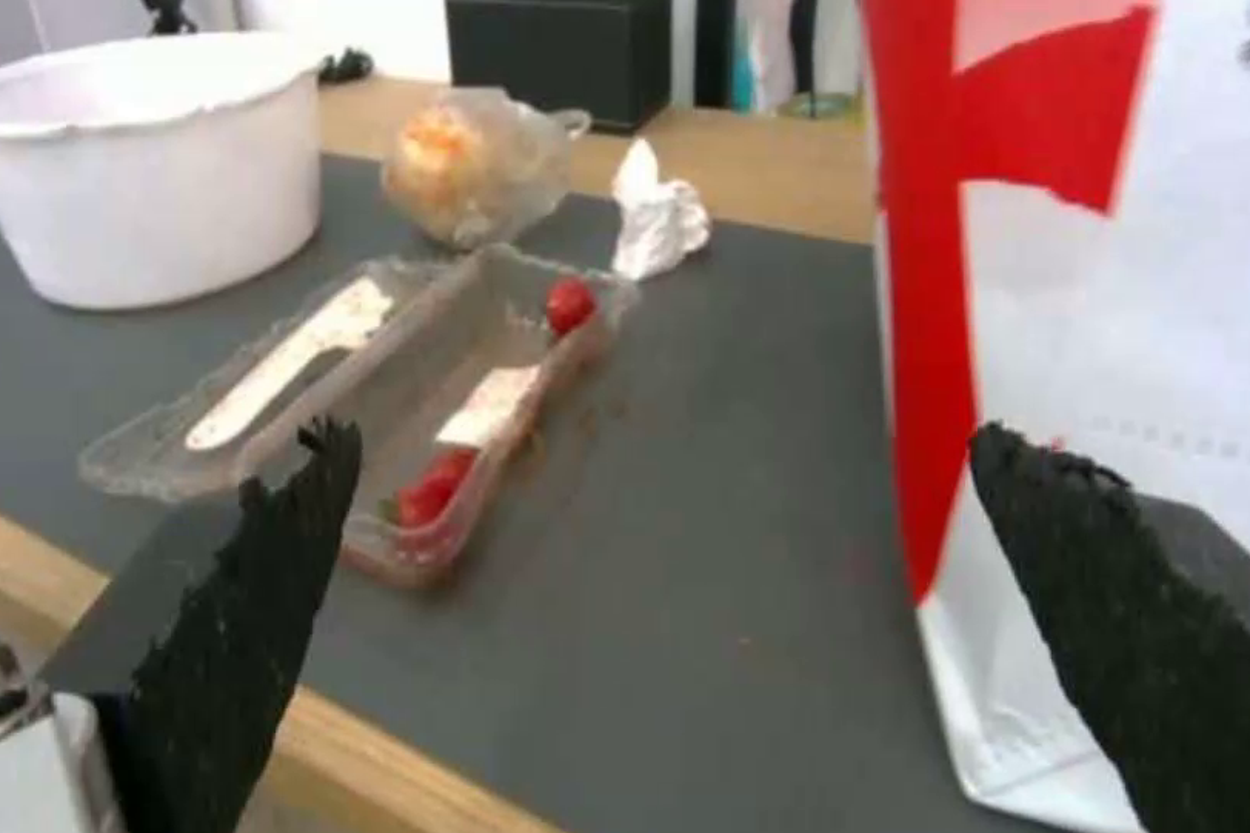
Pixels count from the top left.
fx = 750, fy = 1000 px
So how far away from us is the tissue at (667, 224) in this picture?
18.7 in.

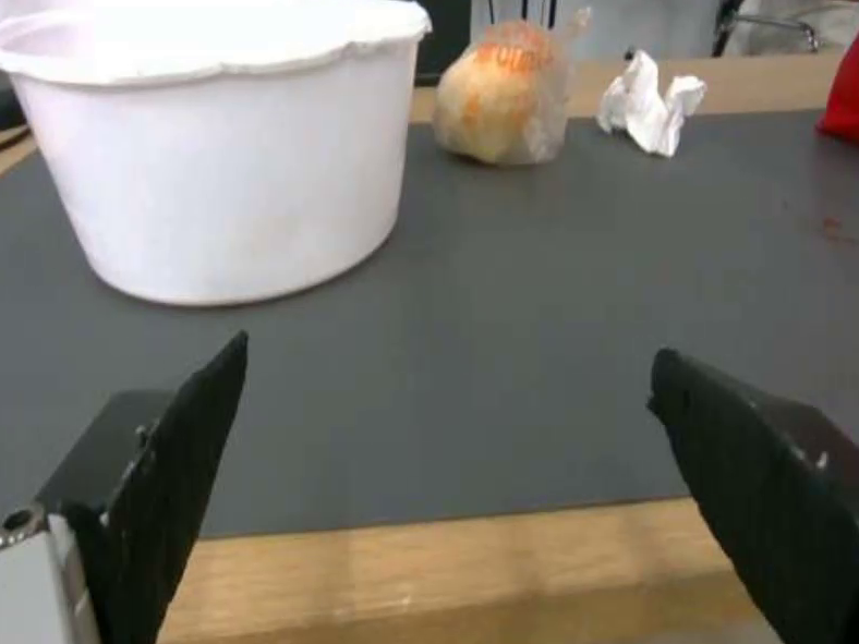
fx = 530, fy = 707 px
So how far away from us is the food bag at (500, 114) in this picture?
15.1 in.

